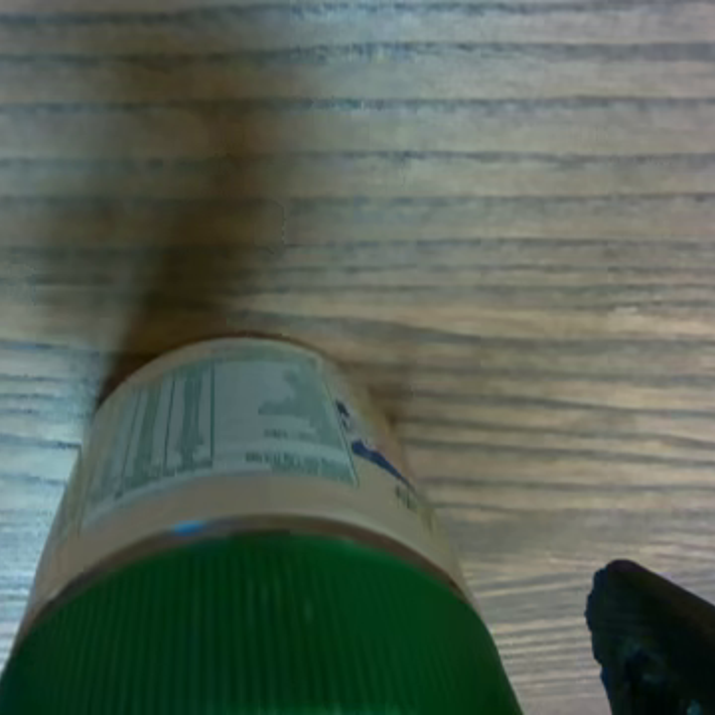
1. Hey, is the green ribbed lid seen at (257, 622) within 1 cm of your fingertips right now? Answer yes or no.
No.
